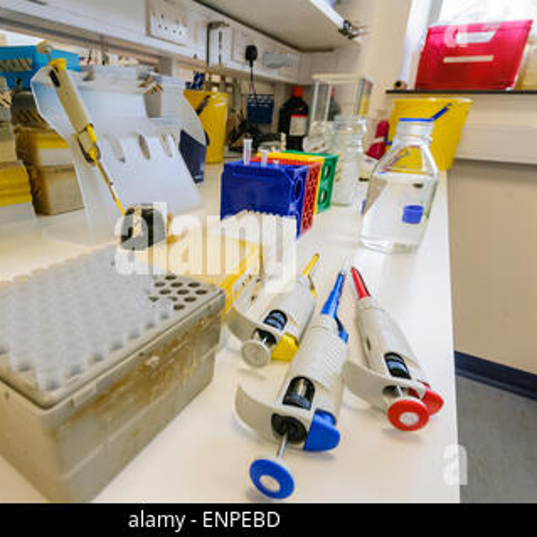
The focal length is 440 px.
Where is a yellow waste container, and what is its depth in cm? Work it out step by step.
Position in the image: (441, 125)
Edge pixels: (394, 100), (460, 138)
Size in the image = √((460 − 394)² + (138 − 100)²) = 76 px
Actual size ≈ 19.4 cm
Distance from the camera = focal length × actual size / size in the image = 440 × 19.4 / 76 = 112.3 cm
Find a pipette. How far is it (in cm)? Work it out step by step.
Position in the image: (302, 401)
Edge pixels: (263, 492), (344, 273)
Size in the image = √((344 − 263)² + (492 − 273)²) = 233 px
Actual size ≈ 16.4 cm
Distance from the camera = focal length × actual size / size in the image = 440 × 16.4 / 233 = 31.0 cm
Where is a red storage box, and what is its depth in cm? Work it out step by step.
Position in the image: (473, 56)
Edge pixels: (420, 68), (526, 42)
Size in the image = √((526 − 420)² + (68 − 42)²) = 109 px
Actual size ≈ 30.1 cm
Distance from the camera = focal length × actual size / size in the image = 440 × 30.1 / 109 = 121.5 cm
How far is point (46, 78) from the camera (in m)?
0.559
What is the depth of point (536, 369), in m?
1.232
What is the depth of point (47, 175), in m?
0.663
